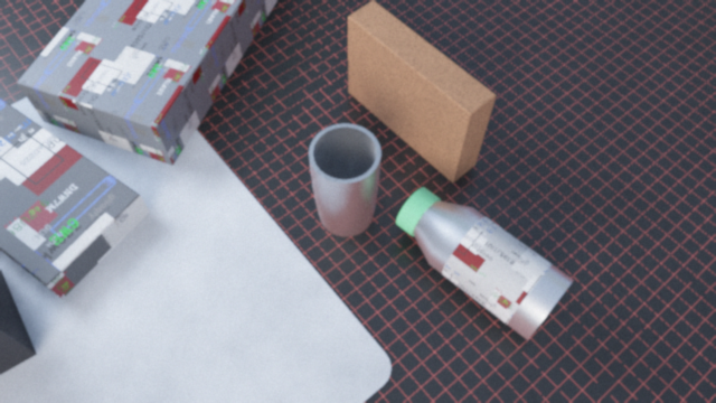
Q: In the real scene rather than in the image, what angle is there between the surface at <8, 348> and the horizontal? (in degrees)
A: 90
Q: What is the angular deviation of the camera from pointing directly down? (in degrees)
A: 30
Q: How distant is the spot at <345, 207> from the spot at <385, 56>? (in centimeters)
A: 10.6
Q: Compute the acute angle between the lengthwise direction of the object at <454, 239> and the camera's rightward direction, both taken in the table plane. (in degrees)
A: 41
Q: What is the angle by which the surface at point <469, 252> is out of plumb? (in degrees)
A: 60
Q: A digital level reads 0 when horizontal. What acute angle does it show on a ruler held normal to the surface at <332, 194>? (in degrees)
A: 1
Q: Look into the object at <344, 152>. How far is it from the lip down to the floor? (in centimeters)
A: 7.0
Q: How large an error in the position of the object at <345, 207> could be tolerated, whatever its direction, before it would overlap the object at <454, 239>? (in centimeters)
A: 1.7
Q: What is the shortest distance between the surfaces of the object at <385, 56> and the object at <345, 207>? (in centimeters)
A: 5.1
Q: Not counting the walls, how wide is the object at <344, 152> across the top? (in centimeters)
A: 3.8
